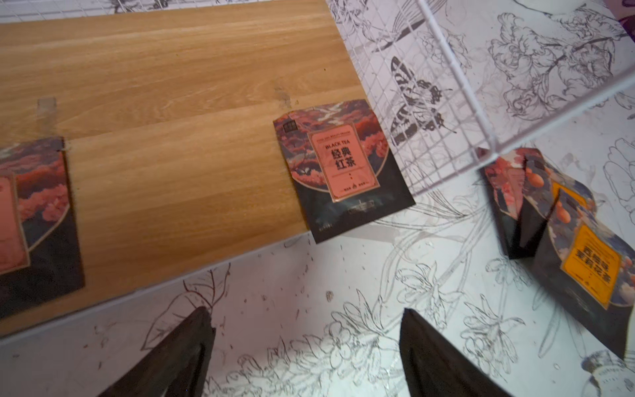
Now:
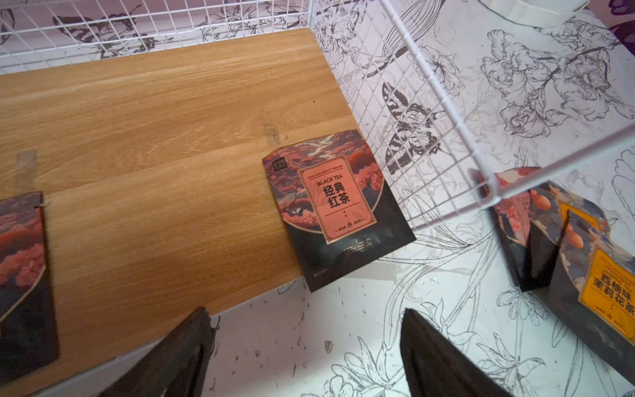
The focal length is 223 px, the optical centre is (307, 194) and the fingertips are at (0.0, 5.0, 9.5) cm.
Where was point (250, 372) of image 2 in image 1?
[257, 313]
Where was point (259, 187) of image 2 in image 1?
[270, 146]
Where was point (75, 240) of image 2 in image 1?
[96, 184]
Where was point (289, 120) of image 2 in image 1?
[300, 86]
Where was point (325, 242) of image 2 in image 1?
[331, 200]
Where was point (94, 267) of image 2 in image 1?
[114, 209]
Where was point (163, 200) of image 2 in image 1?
[179, 153]
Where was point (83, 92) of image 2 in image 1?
[99, 45]
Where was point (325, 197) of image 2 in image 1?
[332, 159]
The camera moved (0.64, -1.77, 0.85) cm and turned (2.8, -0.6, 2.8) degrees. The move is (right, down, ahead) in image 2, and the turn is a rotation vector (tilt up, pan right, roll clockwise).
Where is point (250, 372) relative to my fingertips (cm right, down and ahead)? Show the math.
Match in image 1: (257, 313)
Lens distortion: small
Corrected for the turn = (257, 313) rotated by (-2.8, 0.6, -2.8) degrees = (264, 329)
Parallax in y = 329 - 372 = -43 px
Pixels from centre = 329 - 194 = 135 px
Depth = (focal length · move down - pixels from centre · move ahead) / parallax = (223 · (-1.77) - 135 · 0.85) / (-43) = (-394.71 - 114.75) / (-43) = -509.46 / (-43) = 11.8 cm
Right of the camera ≈ -3.0 cm
Down from the camera ≈ 8.8 cm
From the fingertips = (right, down, depth) - fingertips = (-3.0, 8.8, 11.8) - (0.0, 5.0, 9.5) = (-3.0, 3.8, 2.3) cm
Between the fingers? no
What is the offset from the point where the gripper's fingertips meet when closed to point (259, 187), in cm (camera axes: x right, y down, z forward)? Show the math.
Match in image 1: (270, 146)
Lens distortion: small, but non-square pixels can throw off triangulation
Depth by eye ≈ 15.3 cm
Right of the camera = (x - centre x) · depth / focal length = (259 - 307) · 15.3 / 223 = -3.3 cm
Down from the camera = (y - centre y) · depth / focal length = (187 - 194) · 15.3 / 223 = -0.5 cm
From the fingertips = (right, down, depth) - fingertips = (-3.3, -0.5, 15.3) - (0.0, 5.0, 9.5) = (-3.3, -5.5, 5.8) cm
Between the fingers? no
